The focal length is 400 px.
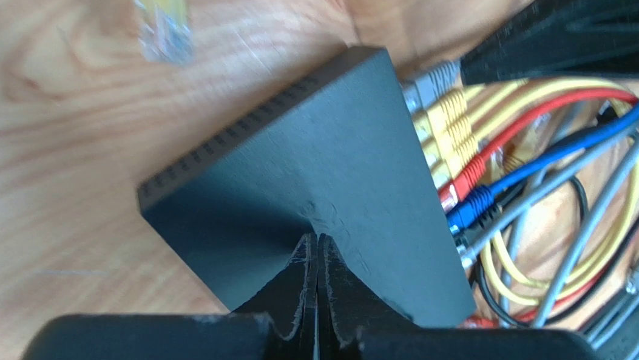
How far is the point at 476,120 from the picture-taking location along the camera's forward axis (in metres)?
0.204

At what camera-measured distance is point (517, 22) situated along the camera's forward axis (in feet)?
0.408

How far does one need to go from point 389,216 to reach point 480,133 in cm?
7.3

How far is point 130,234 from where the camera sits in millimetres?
145

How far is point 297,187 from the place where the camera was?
0.469 ft

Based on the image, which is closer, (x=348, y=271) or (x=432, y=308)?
(x=348, y=271)

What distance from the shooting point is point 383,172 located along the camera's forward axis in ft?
0.521

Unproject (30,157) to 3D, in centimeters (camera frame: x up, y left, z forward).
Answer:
(0.7, 9.1, 12.4)

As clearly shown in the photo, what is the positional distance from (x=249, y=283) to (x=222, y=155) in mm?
50

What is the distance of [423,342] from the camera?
0.031 meters

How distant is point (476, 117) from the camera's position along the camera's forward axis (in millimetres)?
202

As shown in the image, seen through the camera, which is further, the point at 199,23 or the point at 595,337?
the point at 595,337

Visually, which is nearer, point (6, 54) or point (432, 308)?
point (6, 54)

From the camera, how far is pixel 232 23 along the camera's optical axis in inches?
5.52

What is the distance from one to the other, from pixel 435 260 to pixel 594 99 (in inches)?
6.26

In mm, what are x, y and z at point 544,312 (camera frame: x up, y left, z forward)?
(-86, -147, 251)

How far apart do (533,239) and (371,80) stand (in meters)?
0.204
